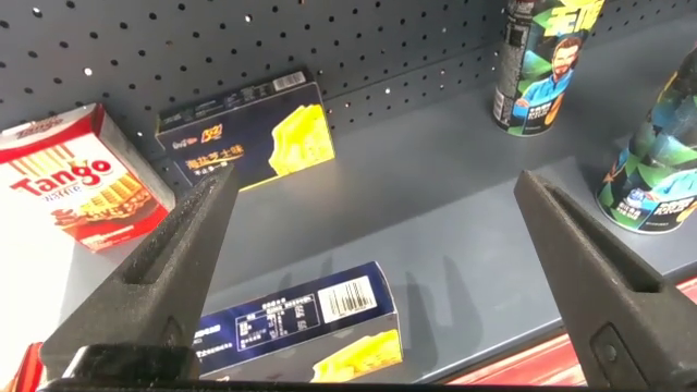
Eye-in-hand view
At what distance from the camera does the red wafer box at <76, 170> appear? approximately 12.2 inches
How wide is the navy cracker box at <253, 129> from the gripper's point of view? approximately 4.2 inches
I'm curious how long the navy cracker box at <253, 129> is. approximately 6.2 inches
